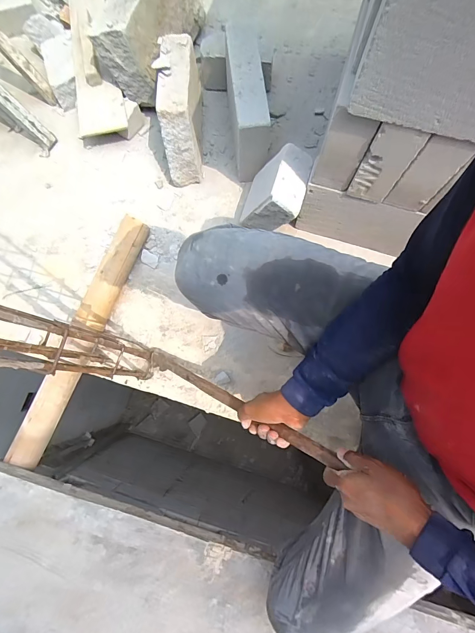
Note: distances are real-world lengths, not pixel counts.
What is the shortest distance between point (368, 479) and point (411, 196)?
519 millimetres

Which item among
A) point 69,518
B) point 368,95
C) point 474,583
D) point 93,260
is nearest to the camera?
point 474,583

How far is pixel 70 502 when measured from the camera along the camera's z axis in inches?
25.38

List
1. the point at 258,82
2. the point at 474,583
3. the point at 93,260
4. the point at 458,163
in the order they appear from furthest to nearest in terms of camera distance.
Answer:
the point at 93,260 → the point at 258,82 → the point at 458,163 → the point at 474,583

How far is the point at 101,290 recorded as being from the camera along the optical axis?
792 millimetres

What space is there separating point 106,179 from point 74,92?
0.261 meters

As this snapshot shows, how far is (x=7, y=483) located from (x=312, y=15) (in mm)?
1453

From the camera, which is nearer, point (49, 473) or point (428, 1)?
point (428, 1)

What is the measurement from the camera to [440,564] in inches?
13.79

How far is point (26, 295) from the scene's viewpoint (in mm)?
854

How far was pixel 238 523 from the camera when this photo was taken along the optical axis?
6.772 ft

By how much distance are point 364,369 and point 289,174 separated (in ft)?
1.477

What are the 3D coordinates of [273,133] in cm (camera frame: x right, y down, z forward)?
(10.1, -51.4, 92.9)

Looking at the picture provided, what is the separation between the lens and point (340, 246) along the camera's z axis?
0.888m

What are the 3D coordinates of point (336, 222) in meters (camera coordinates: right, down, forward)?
(0.237, -0.225, 0.794)

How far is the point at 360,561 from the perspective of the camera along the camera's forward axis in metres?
0.472

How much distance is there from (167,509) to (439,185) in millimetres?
2138

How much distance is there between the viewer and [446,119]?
0.467 meters

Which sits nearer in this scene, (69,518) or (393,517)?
(393,517)

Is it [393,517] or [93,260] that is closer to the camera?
[393,517]

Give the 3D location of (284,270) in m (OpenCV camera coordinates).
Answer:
(0.063, -0.062, 0.448)

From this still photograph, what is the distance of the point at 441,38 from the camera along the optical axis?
0.379m

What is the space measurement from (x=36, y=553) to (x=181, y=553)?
0.271 m
